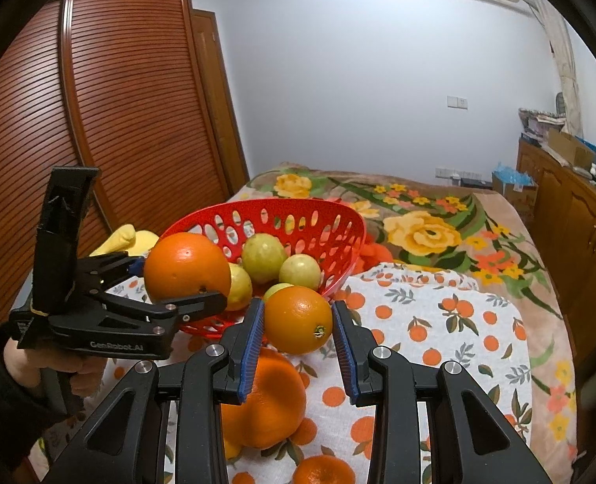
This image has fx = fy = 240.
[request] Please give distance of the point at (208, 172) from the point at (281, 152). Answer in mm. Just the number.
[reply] 1163
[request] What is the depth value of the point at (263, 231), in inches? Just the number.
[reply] 14.0
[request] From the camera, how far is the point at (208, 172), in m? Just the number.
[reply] 1.205
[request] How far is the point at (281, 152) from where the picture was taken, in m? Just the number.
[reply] 2.213
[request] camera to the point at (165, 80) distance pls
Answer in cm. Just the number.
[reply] 81.5
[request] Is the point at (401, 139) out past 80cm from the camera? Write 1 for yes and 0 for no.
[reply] 1
